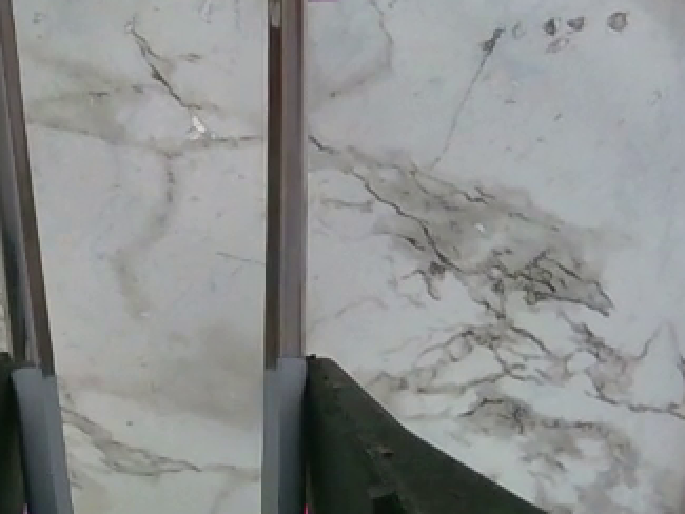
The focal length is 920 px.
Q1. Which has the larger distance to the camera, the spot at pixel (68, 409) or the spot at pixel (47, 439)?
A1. The spot at pixel (68, 409)

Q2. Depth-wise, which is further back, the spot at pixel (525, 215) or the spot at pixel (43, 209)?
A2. The spot at pixel (525, 215)

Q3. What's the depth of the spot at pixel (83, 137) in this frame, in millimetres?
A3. 238 millimeters

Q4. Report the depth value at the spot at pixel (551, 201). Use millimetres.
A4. 290 millimeters

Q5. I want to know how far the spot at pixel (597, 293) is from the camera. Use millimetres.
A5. 315 millimeters

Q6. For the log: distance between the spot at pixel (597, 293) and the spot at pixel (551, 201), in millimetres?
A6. 43 millimeters

